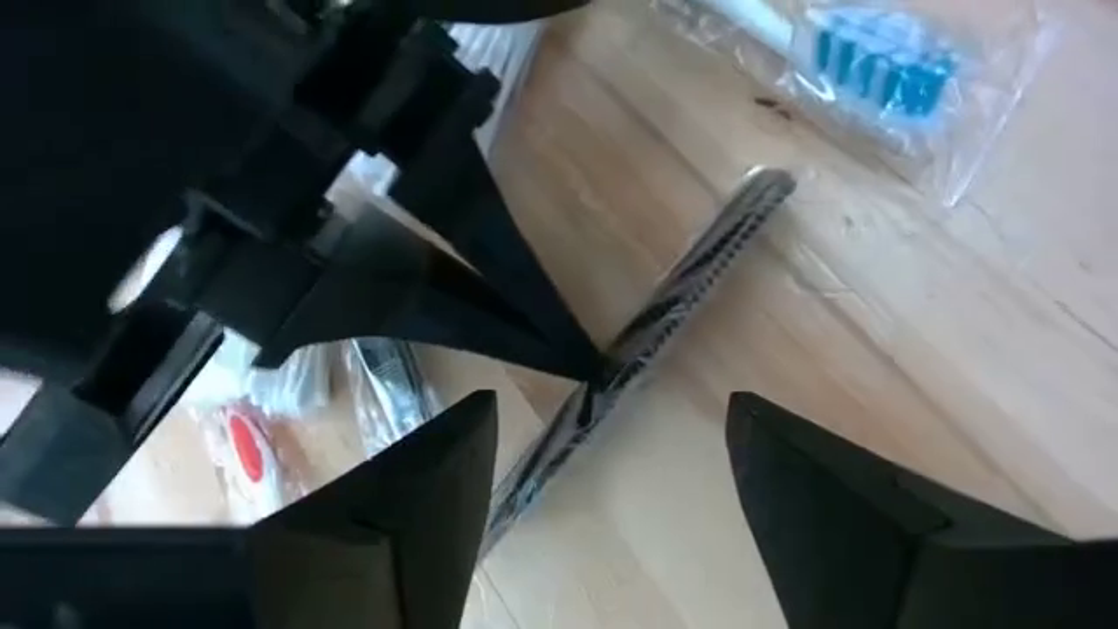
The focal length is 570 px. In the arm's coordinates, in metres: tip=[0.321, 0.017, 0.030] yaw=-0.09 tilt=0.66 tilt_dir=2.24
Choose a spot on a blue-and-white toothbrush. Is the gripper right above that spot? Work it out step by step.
Blue-and-white toothbrush: at (870, 58)
Where the gripper would land: (677, 405)
Gap right in the image ≈ 0.047 m
Gap up in the image ≈ 0.079 m
Image right, in the arm's axes = (cos(yaw), sin(yaw)) = (cos(-0.09), sin(-0.09)) = (0.996, -0.090)
Image up, in the arm's axes = (-sin(yaw), cos(yaw)) = (0.090, 0.996)
Move = gap right × image right + gap up × image up = 0.047 × (0.996, -0.090) + 0.079 × (0.090, 0.996) = (0.054, 0.074) m
Goal = tip + move = (0.321, 0.017) + (0.054, 0.074) = (0.375, 0.091) m
Distance to move = √(0.054² + 0.074²) = 0.092 m
Lined up (within 0.02 m)? 0.092 ≥ 0.02, so no
